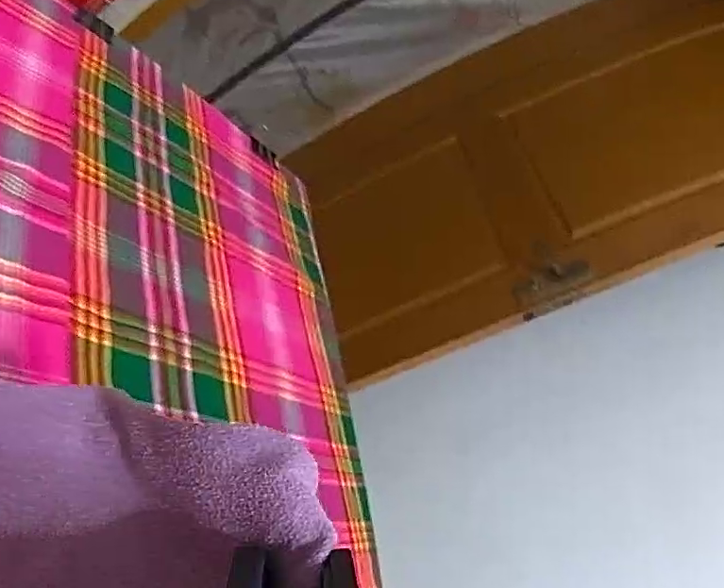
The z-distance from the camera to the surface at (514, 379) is 1491 millimetres.
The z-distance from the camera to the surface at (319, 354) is 601 millimetres.
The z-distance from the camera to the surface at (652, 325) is 1351 millimetres.
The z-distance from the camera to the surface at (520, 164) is 1496 millimetres.
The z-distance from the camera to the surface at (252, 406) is 457 millimetres.
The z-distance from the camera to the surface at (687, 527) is 1117 millimetres.
